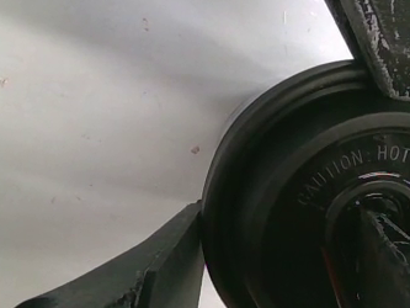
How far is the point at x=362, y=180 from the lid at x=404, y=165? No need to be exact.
roughly 1cm
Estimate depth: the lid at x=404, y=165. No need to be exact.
About 12cm from the camera.
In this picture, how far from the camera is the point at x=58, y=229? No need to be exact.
Somewhere near 23cm.
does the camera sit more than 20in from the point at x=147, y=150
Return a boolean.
false
